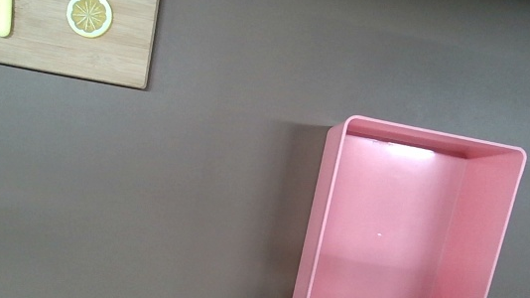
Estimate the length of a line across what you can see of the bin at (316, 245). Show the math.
True size: about 25.2 cm
Opposite edges: (307, 230), (493, 270)
Size in pixels = sqrt((493 - 307)^2 + (270 - 230)^2) = 190 px
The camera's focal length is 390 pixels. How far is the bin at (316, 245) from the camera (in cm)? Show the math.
Distance = focal length * true size / size in pixels = 390 * 25.2 / 190 = 51.7 cm
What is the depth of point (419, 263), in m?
0.608
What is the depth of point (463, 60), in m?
0.565
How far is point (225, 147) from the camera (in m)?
0.569
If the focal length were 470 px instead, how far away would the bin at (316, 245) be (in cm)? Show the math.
Distance = focal length * true size / size in pixels = 470 * 25.2 / 190 = 62.3 cm
